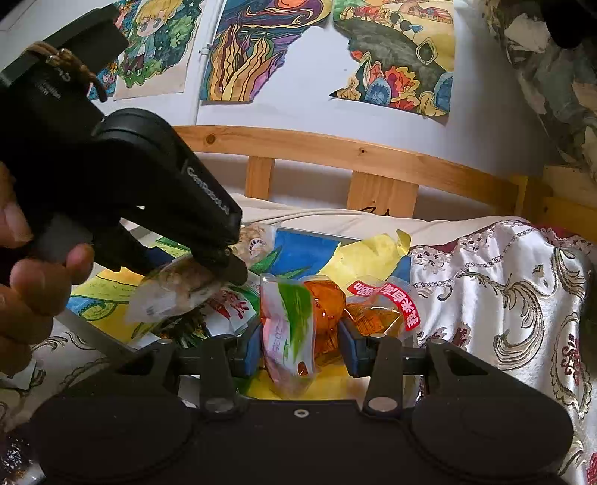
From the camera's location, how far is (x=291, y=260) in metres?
0.34

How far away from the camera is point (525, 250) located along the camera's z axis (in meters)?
0.23

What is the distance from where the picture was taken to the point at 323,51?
45.3 centimetres

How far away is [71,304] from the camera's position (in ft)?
0.73

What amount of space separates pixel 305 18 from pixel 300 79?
156 mm

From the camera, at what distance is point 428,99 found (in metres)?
0.44

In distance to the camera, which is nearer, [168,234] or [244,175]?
[168,234]

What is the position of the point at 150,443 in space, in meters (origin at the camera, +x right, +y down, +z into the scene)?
(-0.029, 0.035, 0.038)

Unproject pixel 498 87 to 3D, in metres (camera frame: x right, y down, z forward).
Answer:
(0.409, -0.354, 0.389)

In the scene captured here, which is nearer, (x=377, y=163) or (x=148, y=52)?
(x=377, y=163)

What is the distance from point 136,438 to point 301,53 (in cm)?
62.1

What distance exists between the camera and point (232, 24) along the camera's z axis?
453mm

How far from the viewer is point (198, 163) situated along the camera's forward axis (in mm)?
109

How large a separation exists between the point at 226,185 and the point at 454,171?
422mm

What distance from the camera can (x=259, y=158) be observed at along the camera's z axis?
0.48 metres

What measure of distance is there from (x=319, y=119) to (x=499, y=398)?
54.4 cm

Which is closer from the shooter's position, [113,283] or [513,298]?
[513,298]

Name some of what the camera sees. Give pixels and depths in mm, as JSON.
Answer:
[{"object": "orange snack pouch", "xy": [299, 321], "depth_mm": 121}]
